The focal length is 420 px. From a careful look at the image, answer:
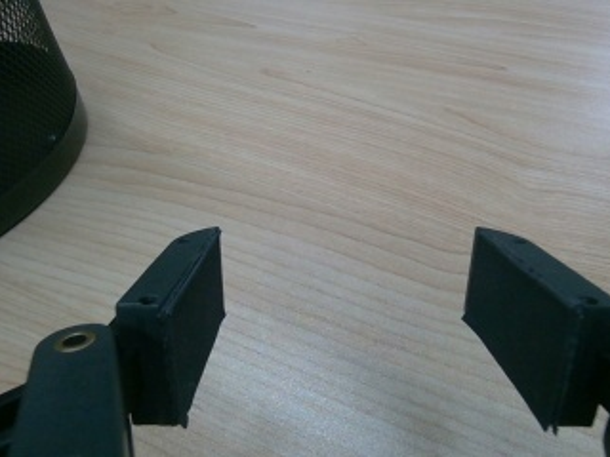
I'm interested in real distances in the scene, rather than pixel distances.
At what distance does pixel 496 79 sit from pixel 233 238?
0.192 m

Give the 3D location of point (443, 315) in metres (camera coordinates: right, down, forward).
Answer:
(0.052, 0.032, 0.153)

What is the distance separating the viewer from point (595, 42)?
0.277m

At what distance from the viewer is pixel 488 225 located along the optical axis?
179 mm

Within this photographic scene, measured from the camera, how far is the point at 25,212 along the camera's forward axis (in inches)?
7.54

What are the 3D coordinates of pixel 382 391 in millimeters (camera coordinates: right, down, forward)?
(26, 54, 137)

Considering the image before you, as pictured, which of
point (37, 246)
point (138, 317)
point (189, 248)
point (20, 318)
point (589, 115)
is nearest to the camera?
point (138, 317)

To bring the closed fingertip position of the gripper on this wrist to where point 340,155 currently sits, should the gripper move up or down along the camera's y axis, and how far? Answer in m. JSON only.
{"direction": "up", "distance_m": 0.046}

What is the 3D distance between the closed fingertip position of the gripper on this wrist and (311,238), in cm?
6.6

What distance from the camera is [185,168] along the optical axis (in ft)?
0.689

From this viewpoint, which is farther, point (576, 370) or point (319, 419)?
point (319, 419)

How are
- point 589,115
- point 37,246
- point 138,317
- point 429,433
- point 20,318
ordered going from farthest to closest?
point 589,115
point 37,246
point 20,318
point 429,433
point 138,317

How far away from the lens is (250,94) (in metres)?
0.250

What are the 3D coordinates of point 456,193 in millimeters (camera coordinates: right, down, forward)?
(71, -16, 192)

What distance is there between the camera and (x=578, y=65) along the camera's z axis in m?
0.259

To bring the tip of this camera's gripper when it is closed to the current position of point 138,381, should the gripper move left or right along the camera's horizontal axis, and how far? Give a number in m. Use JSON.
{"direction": "left", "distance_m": 0.039}

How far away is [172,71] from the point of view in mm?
271

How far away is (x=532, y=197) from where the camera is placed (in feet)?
0.619

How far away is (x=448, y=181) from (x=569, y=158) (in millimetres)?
65

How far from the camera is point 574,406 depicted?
0.072 m

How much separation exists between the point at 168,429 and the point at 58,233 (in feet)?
0.348

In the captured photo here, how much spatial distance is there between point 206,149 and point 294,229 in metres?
0.073

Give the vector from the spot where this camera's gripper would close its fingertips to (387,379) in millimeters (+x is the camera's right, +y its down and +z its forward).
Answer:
(18, 43, 27)

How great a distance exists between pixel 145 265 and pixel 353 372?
0.095m

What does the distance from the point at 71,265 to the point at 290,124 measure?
12.9 centimetres

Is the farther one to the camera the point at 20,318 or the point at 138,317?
the point at 20,318

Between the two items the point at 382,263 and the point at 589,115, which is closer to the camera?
the point at 382,263
